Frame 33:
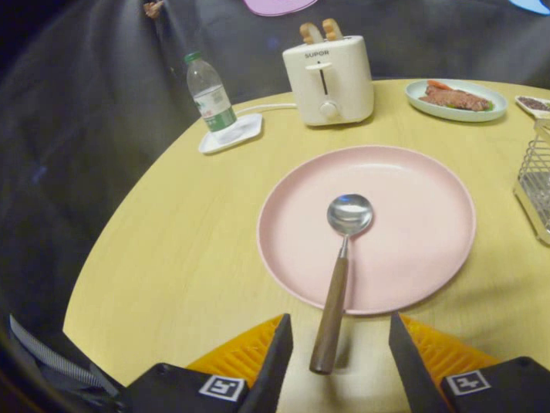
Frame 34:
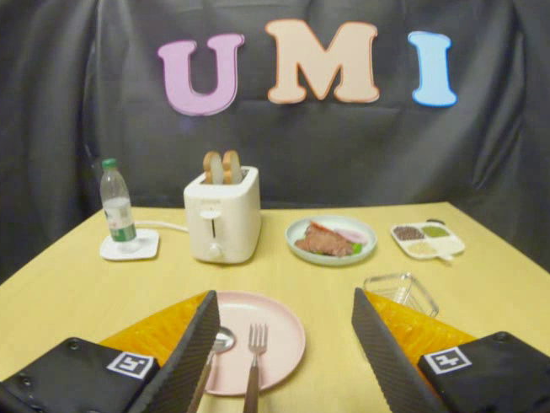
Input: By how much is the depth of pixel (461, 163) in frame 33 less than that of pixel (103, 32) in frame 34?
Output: 42.5 cm
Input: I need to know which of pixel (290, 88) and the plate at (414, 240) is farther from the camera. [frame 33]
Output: Pixel (290, 88)
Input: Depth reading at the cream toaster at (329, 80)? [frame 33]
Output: Around 33.9 cm
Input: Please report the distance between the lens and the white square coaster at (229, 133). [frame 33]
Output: Around 50.8 cm
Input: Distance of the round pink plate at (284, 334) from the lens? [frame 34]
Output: Around 35.0 cm
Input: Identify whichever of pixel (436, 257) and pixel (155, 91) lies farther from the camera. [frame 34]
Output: Pixel (155, 91)
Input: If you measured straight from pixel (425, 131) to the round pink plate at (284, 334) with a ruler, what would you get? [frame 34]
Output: Around 79.6 cm
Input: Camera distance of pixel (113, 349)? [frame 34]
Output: Around 7.2 cm
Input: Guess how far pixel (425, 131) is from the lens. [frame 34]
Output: Around 77.1 cm
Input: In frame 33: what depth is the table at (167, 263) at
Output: Around 31.2 cm
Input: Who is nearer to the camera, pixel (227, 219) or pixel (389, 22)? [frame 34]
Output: Pixel (227, 219)
